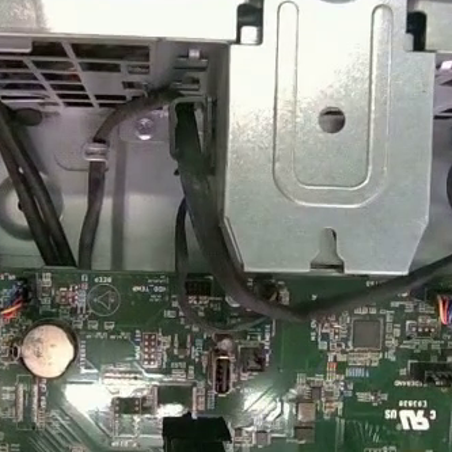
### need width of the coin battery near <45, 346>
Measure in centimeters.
2.1 centimeters.

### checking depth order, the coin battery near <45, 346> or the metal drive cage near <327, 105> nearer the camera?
The metal drive cage.

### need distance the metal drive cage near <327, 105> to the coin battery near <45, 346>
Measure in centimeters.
13.5 centimeters.

